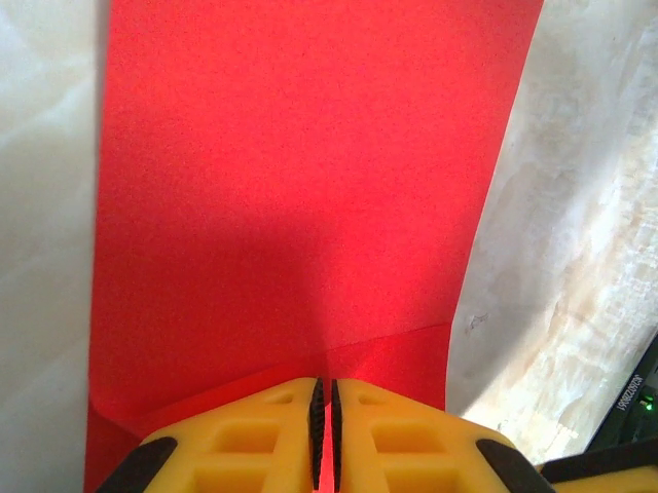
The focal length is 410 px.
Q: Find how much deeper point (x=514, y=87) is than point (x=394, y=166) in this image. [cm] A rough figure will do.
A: 2 cm.
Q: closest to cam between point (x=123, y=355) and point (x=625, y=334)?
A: Point (x=123, y=355).
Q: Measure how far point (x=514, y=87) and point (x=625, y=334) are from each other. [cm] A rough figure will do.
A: 26 cm.
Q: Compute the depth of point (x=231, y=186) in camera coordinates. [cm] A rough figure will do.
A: 7 cm.
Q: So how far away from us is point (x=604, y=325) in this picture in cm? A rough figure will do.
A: 25 cm.
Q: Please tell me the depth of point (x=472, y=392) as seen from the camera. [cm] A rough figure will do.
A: 15 cm.
